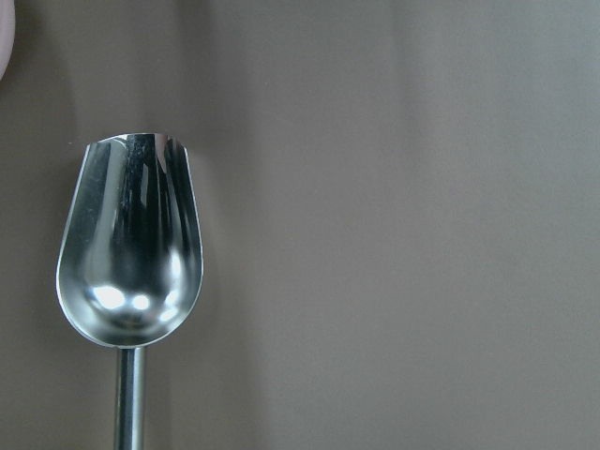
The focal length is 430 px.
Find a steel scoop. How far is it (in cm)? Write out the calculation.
Pixel: (132, 254)
Edge pixels: (55, 275), (195, 303)
Size in the image = sqrt((195 - 55)^2 + (303 - 275)^2) = 143 px
Real size: about 9.7 cm
Depth = focal length * real size / size in the image = 430 * 9.7 / 143 = 29.2 cm
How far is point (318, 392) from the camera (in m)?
0.343
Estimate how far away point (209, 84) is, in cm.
32.4
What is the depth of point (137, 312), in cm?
29.2
